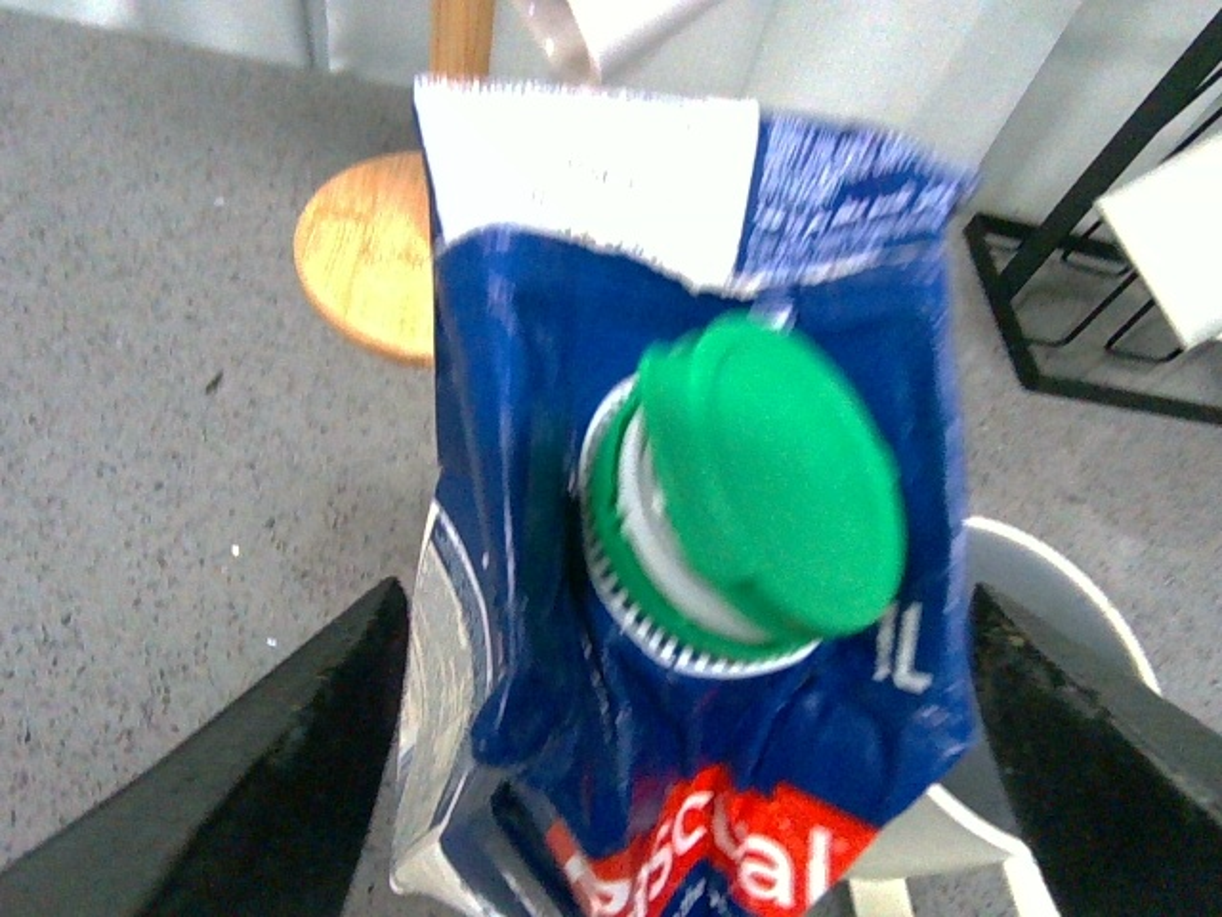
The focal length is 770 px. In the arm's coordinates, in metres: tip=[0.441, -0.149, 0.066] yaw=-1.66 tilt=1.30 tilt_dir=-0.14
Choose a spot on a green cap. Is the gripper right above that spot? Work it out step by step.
Green cap: pixel (764, 480)
Going straight down, the gripper lands at: (687, 609)
Error right in the image ≈ -0.007 m, ignoring height (the point only appears right of the landing spot because of the viewpoint)
Error up in the image ≈ -0.016 m, ignoring height (the point only appears above the landing spot because of the viewpoint)
Image right, in the arm's axes = (cos(yaw), sin(yaw)) = (cos(-1.66), sin(-1.66)) = (-0.089, -0.996)
Image up, in the arm's axes = (-sin(yaw), cos(yaw)) = (0.996, -0.089)
Move = error right · image right + error up · image up = -0.007 · (-0.089, -0.996) + (-0.016) · (0.996, -0.089) = (-0.015, 0.008) m
New position = tip + move = (0.441, -0.149) + (-0.015, 0.008) = (0.426, -0.141) m
Length of the move = √((-0.015)² + 0.008²) = 0.017 m
Lined up (within 0.02 m)? 0.017 < 0.02, so yes
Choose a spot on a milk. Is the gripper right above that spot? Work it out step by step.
Milk: pixel (575, 383)
Going straight down, the gripper lands at: (687, 609)
Error right in the image ≈ -0.022 m
Error up in the image ≈ -0.001 m
Image right, in the arm's axes = (cos(yaw), sin(yaw)) = (cos(-1.66), sin(-1.66)) = (-0.089, -0.996)
Image up, in the arm's axes = (-sin(yaw), cos(yaw)) = (0.996, -0.089)
Move = error right · image right + error up · image up = -0.022 · (-0.089, -0.996) + (-0.001) · (0.996, -0.089) = (0.001, 0.022) m
New position = tip + move = (0.441, -0.149) + (0.001, 0.022) = (0.442, -0.127) m
Length of the move = √(0.001² + 0.022²) = 0.022 m
Lined up (within 0.02 m)? 0.022 ≥ 0.02, so no
